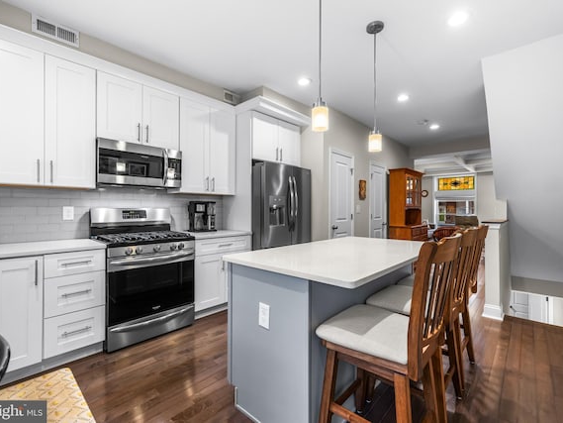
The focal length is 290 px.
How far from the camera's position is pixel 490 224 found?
3180mm

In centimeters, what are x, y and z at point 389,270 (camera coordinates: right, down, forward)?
(56, 30, 146)

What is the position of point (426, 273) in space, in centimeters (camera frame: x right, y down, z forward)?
(56, 24, 109)

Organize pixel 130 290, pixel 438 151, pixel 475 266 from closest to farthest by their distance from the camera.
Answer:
pixel 475 266, pixel 130 290, pixel 438 151

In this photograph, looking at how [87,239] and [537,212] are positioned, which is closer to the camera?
[87,239]

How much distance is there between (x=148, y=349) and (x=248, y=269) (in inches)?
60.9

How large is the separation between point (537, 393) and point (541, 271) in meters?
3.56

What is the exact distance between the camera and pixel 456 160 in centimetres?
762

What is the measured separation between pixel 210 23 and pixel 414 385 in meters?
3.23

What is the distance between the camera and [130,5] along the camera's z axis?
2.35 meters

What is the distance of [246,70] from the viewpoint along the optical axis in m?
3.35

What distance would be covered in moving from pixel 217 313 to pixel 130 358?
42.2 inches

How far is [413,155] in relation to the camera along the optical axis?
6.93 metres

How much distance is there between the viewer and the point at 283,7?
7.53ft

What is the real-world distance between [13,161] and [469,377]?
374 cm

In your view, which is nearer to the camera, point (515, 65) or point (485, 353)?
point (485, 353)

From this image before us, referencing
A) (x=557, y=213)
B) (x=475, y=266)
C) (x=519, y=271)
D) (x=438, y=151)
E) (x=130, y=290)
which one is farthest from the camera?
(x=438, y=151)

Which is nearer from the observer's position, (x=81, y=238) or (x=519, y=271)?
(x=81, y=238)

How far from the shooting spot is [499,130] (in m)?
3.33

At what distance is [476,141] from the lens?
5.85 metres

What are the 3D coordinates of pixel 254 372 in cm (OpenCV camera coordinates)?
(-15, 92, 166)

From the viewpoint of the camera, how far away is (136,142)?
2956mm

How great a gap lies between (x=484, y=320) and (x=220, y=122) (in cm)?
381
